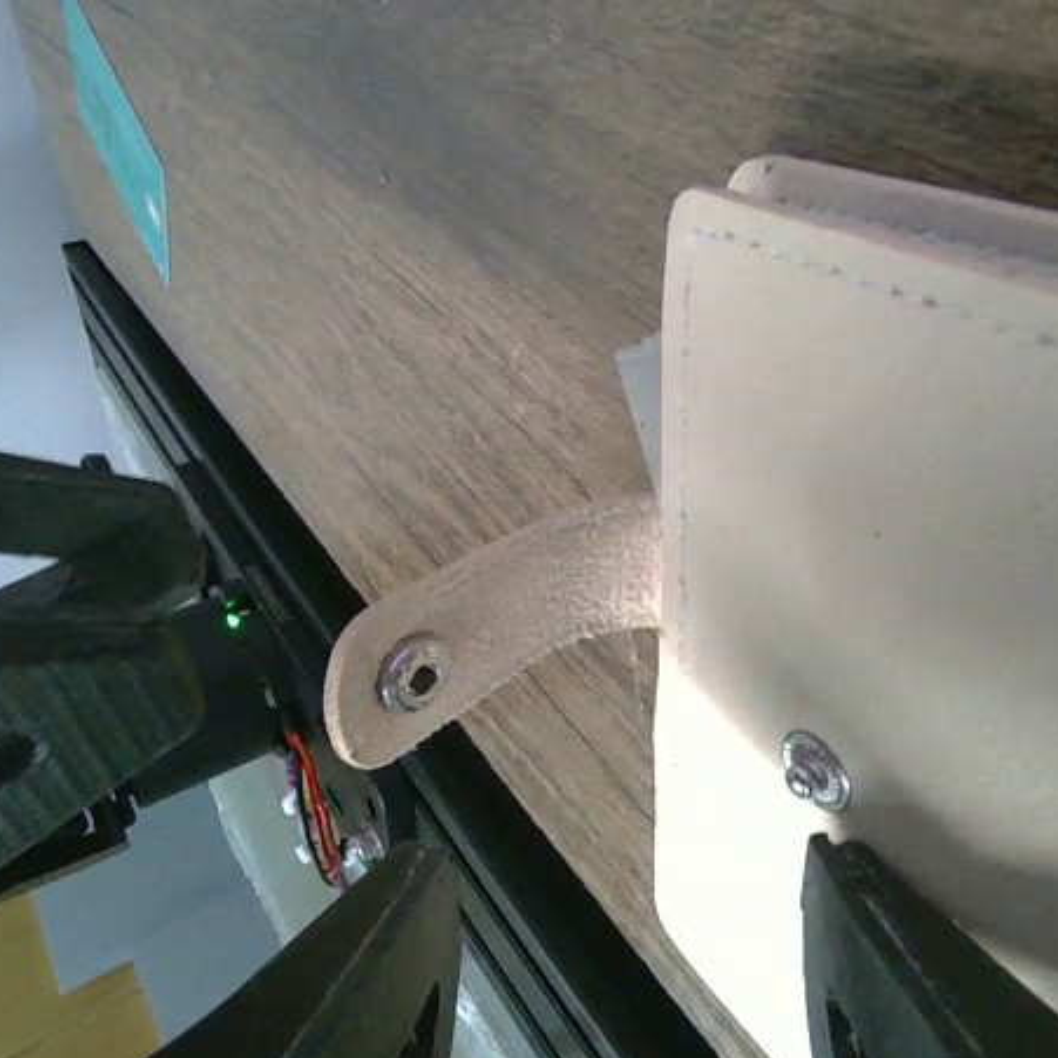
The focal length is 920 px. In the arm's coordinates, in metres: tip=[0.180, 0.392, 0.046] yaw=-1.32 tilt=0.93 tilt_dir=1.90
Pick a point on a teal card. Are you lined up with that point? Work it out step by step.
Teal card: at (118, 134)
Going straight down, the gripper lands at: (755, 820)
Offset right in the picture ≈ -0.321 m
Offset up in the picture ≈ 0.057 m
Picture right, in the arm's axes = (cos(yaw), sin(yaw)) = (cos(-1.32), sin(-1.32)) = (0.248, -0.969)
Picture up, in the arm's axes = (-sin(yaw), cos(yaw)) = (0.969, 0.248)
Move = offset right × picture right + offset up × picture up = -0.321 × (0.248, -0.969) + 0.057 × (0.969, 0.248) = (-0.024, 0.325) m
Goal = tip + move = (0.180, 0.392) + (-0.024, 0.325) = (0.156, 0.717) m
Distance to move = √((-0.024)² + 0.325²) = 0.326 m
Lined up (within 0.02 m)? 0.326 ≥ 0.02, so no
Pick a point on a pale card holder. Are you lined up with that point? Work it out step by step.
Pale card holder: at (1009, 521)
Going straight down, the gripper lands at: (755, 820)
Offset right in the picture ≈ 0.025 m
Offset up in the picture ≈ 0.047 m
Picture right, in the arm's axes = (cos(yaw), sin(yaw)) = (cos(-1.32), sin(-1.32)) = (0.248, -0.969)
Picture up, in the arm's axes = (-sin(yaw), cos(yaw)) = (0.969, 0.248)
Move = offset right × picture right + offset up × picture up = 0.025 × (0.248, -0.969) + 0.047 × (0.969, 0.248) = (0.052, -0.013) m
Goal = tip + move = (0.180, 0.392) + (0.052, -0.013) = (0.232, 0.379) m
Distance to move = √(0.052² + (-0.013)²) = 0.054 m
Lined up (within 0.02 m)? 0.054 ≥ 0.02, so no
